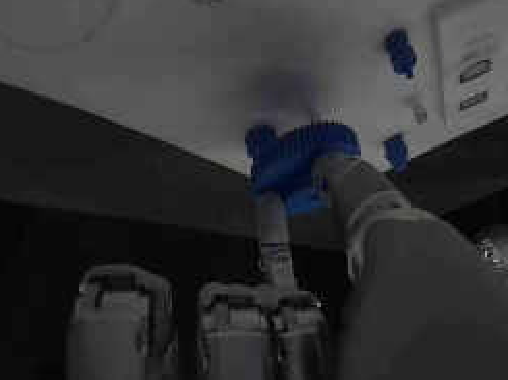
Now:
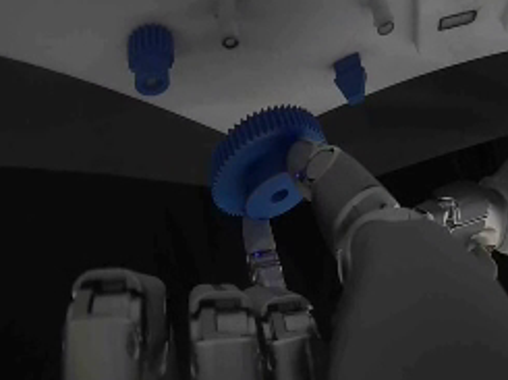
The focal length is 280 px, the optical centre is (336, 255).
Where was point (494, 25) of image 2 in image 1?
[503, 97]
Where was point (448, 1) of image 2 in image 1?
[465, 91]
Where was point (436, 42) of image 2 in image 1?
[459, 118]
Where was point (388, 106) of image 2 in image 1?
[427, 166]
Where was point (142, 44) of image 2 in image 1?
[257, 140]
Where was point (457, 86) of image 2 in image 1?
[482, 142]
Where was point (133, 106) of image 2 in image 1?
[236, 178]
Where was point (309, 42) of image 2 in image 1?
[367, 130]
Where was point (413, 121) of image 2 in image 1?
[448, 175]
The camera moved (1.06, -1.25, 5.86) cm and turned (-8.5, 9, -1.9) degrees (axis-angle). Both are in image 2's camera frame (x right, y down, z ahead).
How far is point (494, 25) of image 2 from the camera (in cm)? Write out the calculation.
In image 1: (503, 97)
Lens distortion: too large to triangulate
Depth: about 15.0 cm
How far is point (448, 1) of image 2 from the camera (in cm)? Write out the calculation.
In image 1: (465, 91)
Lens distortion: too large to triangulate
Depth: about 11.9 cm
